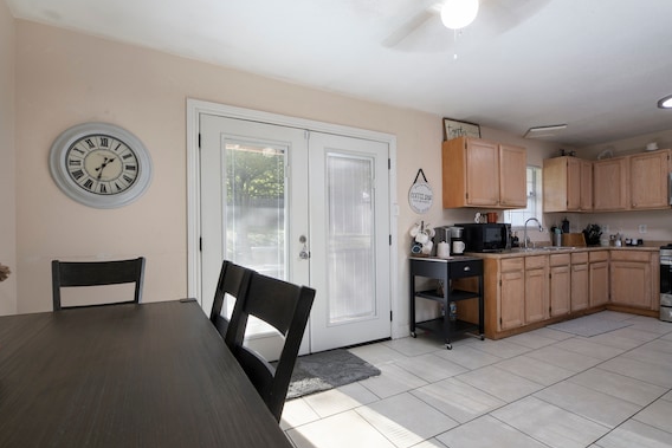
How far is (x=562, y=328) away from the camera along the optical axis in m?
3.86

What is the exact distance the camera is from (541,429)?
73.9 inches

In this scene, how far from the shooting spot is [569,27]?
7.22ft

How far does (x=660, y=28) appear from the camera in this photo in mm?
2238

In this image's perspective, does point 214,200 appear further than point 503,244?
No

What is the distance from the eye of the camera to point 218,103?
260 cm

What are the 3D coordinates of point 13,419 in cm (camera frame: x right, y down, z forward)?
(-59, 36, 58)

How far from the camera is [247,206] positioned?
2729 mm

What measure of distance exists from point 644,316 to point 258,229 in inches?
200

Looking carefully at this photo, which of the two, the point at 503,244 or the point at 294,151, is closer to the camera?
the point at 294,151

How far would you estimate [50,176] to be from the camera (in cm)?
206

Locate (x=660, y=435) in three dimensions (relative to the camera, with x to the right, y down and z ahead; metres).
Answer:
(1.80, 1.18, 1.82)

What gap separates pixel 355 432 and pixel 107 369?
4.96 ft

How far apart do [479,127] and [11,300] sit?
4731mm

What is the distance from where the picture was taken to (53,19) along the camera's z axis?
2039 mm

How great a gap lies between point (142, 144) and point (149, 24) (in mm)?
769

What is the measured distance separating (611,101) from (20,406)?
4.82 m

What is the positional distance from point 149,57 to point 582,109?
4.31 m

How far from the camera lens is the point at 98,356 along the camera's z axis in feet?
2.93

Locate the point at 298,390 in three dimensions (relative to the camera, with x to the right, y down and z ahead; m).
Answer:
(-0.27, 1.20, 2.31)

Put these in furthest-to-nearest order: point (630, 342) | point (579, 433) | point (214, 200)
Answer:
point (630, 342) → point (214, 200) → point (579, 433)

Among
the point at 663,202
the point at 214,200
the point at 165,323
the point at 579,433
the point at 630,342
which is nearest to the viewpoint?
the point at 165,323
